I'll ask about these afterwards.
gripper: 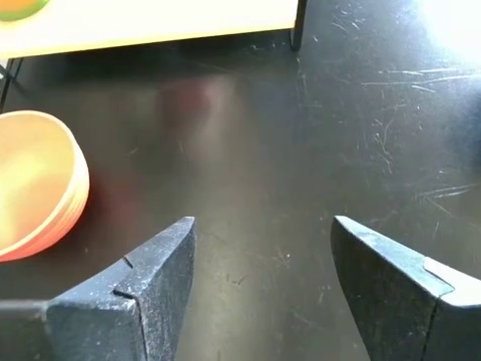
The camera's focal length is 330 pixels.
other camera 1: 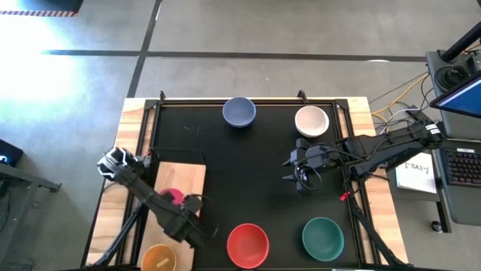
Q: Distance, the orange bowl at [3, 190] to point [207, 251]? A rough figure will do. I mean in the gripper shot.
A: 0.23 m
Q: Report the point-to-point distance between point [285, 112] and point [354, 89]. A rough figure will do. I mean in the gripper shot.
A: 0.09 m
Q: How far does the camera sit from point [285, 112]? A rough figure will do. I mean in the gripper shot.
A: 0.38 m
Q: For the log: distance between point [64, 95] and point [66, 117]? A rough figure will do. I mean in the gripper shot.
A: 0.04 m
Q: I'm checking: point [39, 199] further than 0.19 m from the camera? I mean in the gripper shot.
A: yes
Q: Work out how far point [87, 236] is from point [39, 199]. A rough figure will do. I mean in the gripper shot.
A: 0.07 m
